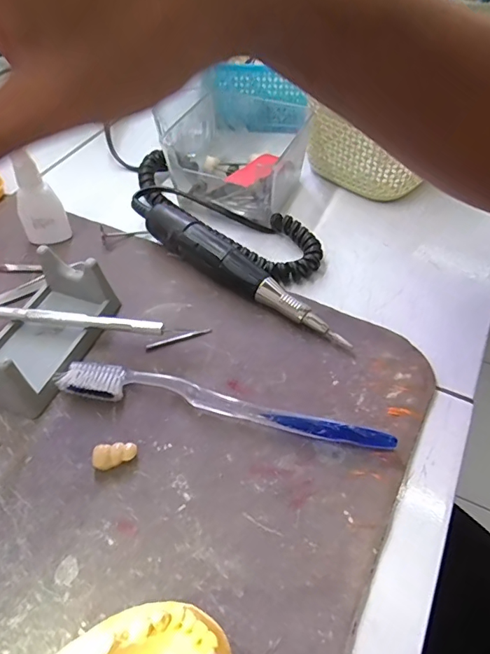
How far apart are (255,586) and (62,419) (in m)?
0.138

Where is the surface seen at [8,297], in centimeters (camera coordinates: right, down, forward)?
(-16.4, -2.0, 32.8)

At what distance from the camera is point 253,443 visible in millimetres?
258

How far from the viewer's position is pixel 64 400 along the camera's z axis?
276mm

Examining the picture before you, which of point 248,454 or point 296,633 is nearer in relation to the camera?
point 296,633

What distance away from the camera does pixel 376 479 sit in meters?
0.244

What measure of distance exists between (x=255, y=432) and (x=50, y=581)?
12.0 centimetres

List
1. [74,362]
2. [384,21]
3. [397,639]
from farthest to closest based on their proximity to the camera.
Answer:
[74,362], [397,639], [384,21]

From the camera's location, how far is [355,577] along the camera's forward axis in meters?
0.215

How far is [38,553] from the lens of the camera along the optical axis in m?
0.223

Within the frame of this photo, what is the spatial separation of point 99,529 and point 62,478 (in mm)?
35

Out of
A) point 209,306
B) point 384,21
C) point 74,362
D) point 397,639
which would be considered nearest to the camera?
point 384,21

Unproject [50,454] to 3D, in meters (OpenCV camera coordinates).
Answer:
(-0.105, 0.069, 0.255)

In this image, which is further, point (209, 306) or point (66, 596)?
point (209, 306)

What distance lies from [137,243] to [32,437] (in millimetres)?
169

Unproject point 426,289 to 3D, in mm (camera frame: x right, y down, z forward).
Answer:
(130, -27, 338)

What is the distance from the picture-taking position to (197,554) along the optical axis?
0.222 m

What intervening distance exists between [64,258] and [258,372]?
0.182m

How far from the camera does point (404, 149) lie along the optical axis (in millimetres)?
231

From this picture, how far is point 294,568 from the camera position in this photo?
0.218 m

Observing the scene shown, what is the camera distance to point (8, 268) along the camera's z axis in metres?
0.350

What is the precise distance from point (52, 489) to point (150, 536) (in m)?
0.058

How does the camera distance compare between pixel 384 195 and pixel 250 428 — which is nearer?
pixel 250 428
